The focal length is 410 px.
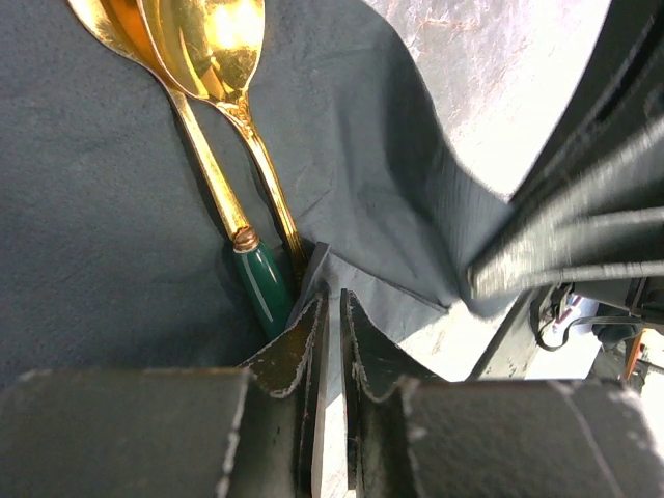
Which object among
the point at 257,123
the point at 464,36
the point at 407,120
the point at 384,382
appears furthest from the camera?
the point at 464,36

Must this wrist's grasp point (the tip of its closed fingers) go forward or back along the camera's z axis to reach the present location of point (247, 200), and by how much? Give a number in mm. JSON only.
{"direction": "back", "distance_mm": 23}

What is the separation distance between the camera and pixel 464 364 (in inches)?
12.26

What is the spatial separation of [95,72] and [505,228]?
0.128 metres

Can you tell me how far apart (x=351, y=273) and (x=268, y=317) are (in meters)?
0.046

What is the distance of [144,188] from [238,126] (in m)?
0.031

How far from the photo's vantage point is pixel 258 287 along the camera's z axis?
12.9 centimetres

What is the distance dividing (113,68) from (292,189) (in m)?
0.063

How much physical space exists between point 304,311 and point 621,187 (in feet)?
0.350

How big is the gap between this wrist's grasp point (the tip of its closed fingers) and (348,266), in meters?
0.022

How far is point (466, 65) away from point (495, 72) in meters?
0.034

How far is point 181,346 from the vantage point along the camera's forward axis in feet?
0.403

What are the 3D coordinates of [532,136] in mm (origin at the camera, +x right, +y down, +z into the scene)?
(139, -82, 288)

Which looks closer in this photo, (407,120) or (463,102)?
(407,120)

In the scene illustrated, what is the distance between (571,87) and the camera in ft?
1.056

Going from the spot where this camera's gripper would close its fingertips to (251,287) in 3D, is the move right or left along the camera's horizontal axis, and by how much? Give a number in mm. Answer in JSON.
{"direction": "left", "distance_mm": 25}

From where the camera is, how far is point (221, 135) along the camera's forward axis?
114 millimetres

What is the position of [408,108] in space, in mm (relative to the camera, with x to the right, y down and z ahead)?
(29, -59, 168)

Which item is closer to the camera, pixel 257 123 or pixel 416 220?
pixel 257 123

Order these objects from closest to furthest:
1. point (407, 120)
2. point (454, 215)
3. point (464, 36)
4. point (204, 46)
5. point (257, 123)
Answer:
1. point (204, 46)
2. point (257, 123)
3. point (454, 215)
4. point (407, 120)
5. point (464, 36)

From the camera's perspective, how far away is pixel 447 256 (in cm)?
15.5

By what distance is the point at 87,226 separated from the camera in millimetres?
96

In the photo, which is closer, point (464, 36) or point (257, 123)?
point (257, 123)

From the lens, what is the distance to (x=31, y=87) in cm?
8.2

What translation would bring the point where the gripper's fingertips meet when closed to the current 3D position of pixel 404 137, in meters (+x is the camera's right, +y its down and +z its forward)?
(0.029, -0.066, 0.021)

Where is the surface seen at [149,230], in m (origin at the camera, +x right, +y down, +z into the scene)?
(-0.049, -0.005, 0.107)

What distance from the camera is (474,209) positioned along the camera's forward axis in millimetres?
141
